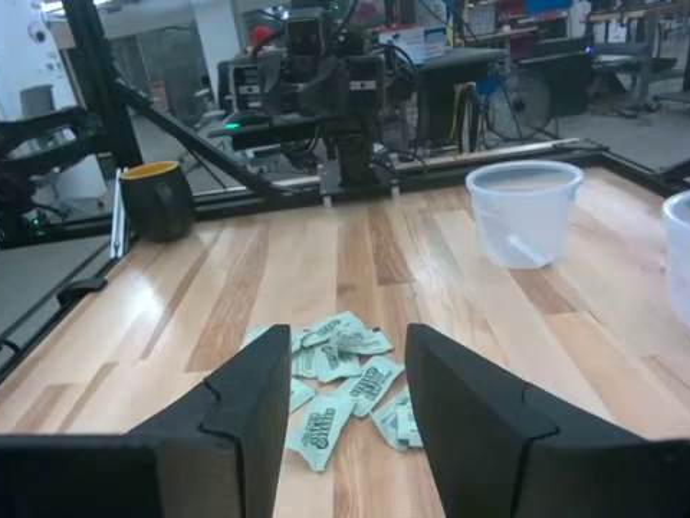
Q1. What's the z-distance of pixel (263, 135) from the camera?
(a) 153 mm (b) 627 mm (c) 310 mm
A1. b

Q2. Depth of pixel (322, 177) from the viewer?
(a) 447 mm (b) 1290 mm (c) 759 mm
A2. c

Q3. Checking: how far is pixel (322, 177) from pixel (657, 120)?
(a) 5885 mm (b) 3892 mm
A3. b

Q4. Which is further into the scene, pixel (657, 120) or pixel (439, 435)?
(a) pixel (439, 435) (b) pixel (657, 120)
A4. b

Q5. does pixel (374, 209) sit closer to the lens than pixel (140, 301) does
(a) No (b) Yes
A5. a

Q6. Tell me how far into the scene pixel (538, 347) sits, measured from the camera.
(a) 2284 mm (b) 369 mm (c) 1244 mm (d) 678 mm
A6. b

